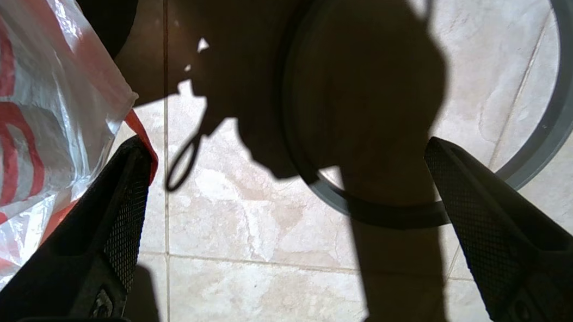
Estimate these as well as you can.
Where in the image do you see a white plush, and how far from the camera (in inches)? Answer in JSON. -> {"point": null, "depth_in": null}
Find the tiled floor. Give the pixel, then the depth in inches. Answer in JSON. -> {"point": [256, 290], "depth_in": 15.3}
